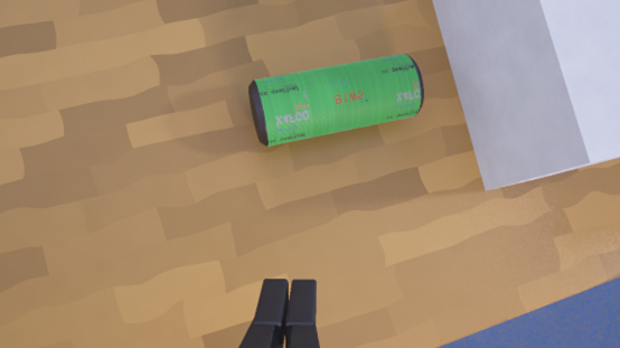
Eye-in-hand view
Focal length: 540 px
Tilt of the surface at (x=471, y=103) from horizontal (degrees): 90
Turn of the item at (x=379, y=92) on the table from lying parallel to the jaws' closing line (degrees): 15
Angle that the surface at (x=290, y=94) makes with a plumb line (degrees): 83
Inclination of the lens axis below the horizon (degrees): 79
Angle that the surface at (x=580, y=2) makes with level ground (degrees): 0
